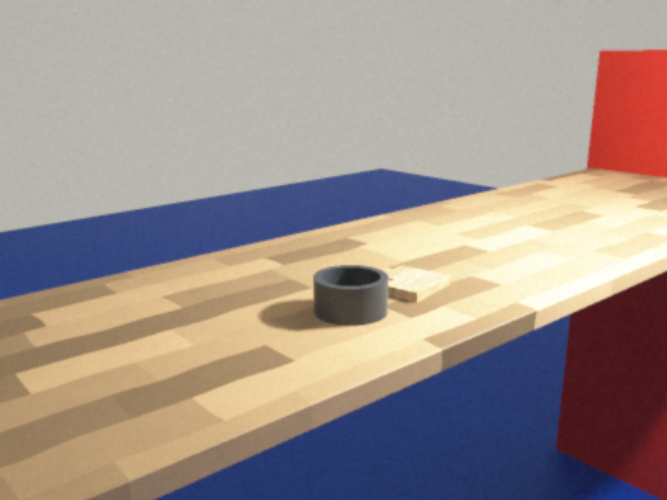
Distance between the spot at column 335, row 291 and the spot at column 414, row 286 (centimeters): 14.9
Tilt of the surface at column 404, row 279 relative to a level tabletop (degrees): 0
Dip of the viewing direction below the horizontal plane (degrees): 16
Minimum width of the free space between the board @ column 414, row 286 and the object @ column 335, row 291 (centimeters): 3.1
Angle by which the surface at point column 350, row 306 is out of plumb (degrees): 0
